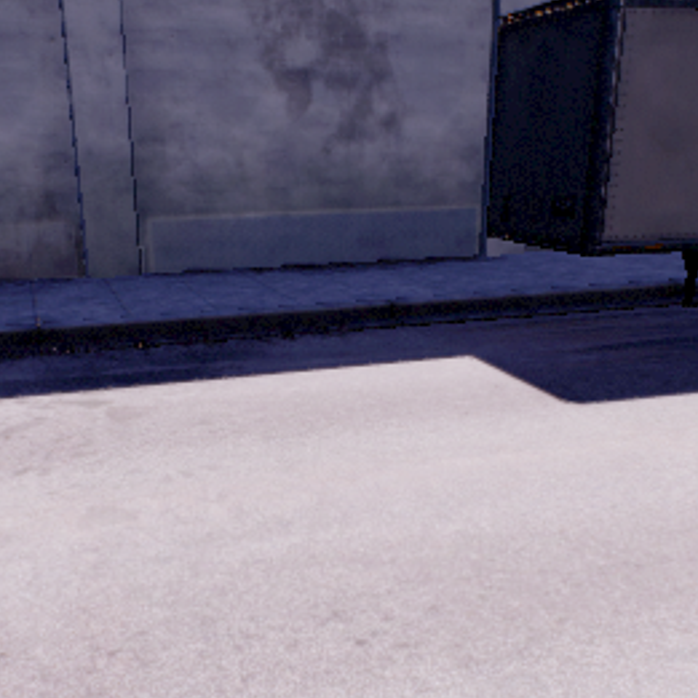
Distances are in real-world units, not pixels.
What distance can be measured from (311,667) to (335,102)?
14.0 metres

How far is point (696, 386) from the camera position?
30.7ft

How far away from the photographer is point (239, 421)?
26.6ft

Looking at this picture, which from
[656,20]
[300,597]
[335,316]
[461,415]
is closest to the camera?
[300,597]

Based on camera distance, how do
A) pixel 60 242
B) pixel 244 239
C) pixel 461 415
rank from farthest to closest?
1. pixel 244 239
2. pixel 60 242
3. pixel 461 415

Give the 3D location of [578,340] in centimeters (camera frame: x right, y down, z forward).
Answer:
(299, -3, 1156)

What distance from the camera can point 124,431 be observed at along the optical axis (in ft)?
25.5

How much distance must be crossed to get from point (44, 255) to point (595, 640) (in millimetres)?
13220

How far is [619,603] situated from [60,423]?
5396 millimetres

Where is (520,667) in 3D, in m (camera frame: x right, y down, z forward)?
(0.85, 1.61, 4.17)

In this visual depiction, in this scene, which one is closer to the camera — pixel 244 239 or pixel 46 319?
pixel 46 319

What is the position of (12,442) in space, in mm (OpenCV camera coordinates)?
(-3034, 863, 7459)

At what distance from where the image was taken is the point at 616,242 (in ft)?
34.7

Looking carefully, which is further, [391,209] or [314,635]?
[391,209]

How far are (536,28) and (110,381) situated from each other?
22.5 feet

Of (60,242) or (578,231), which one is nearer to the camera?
(578,231)

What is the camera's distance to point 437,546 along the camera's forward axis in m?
5.50

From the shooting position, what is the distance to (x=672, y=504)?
20.5ft

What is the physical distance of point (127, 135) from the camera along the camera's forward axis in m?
15.3

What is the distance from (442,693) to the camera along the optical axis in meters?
3.94

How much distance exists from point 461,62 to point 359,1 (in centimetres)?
233

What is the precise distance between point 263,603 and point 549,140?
26.7 feet

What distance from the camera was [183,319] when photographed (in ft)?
38.4
